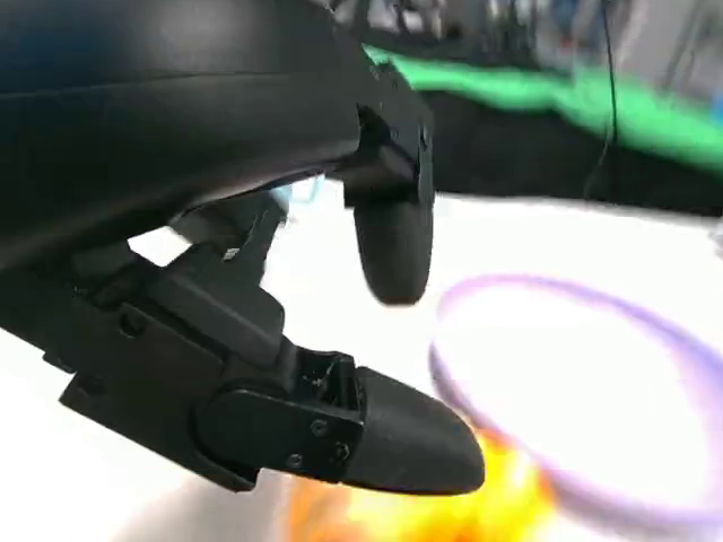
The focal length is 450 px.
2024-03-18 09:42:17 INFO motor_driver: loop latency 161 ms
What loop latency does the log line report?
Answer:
161 ms
Camera-to-surface at (x=682, y=75) range? (Unit: inches)
Answer:
Measured from the camera, the surface at (x=682, y=75) is 49.3 in away.
What's the depth to the plate seen at (x=588, y=395)? (Unit: inches)
Answer:
The plate seen at (x=588, y=395) has a depth from the camera of 10.6 in.
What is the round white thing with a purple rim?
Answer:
It looks like a plate.
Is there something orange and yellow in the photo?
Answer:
Yes, there is a blurry orange and yellow thing near the bottom.
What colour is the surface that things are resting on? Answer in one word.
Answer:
White
Check whether the distance from the camera to the surface at (x=493, y=286) is below 8 in. Answer yes or no.
Answer:
no
Work out whether the surface at (x=684, y=320) or the surface at (x=473, y=242) is the more distant one.
Answer:
Of the surface at (x=684, y=320) and the surface at (x=473, y=242), the one farther from the camera is the surface at (x=473, y=242).
